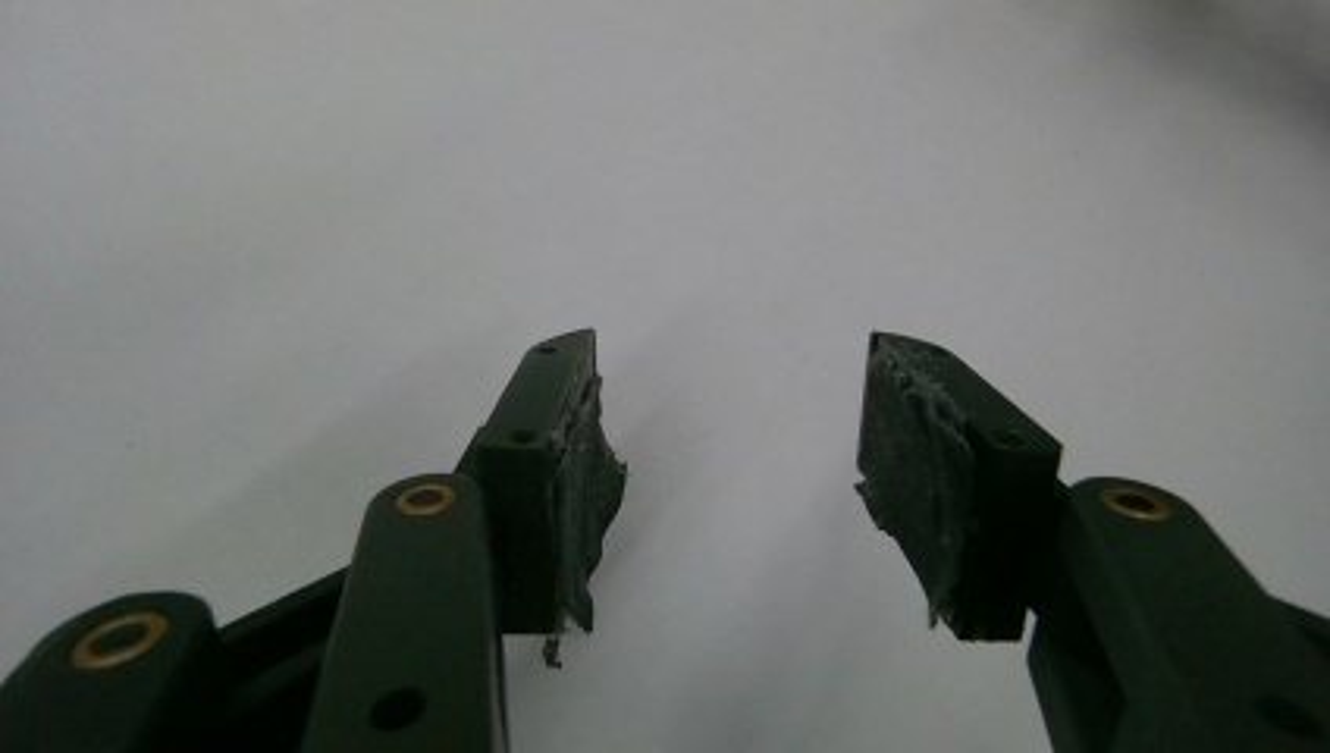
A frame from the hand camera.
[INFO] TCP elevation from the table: 36 mm
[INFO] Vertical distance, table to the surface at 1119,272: 0 mm
